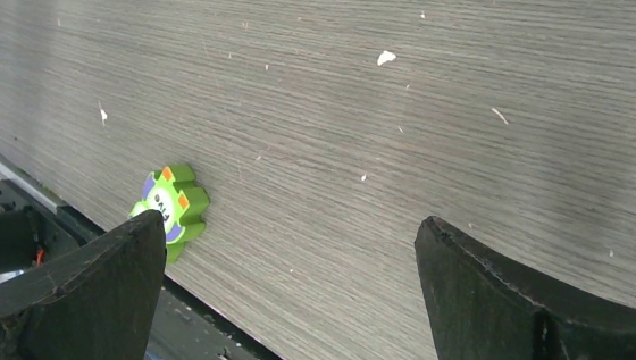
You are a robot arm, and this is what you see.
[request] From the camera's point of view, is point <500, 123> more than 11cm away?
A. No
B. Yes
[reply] B.
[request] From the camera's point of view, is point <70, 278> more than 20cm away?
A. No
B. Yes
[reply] A.
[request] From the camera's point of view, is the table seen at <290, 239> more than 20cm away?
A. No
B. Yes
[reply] B.
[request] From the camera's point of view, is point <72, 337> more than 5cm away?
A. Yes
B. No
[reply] A.
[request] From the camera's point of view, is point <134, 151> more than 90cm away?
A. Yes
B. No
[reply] B.
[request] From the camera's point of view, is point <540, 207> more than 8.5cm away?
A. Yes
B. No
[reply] A.
